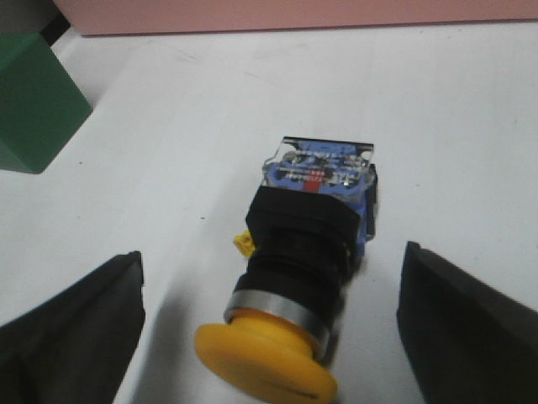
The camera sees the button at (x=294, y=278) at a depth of 107 millimetres.
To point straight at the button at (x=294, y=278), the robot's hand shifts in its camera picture up.
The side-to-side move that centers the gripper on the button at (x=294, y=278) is 7 millimetres right.
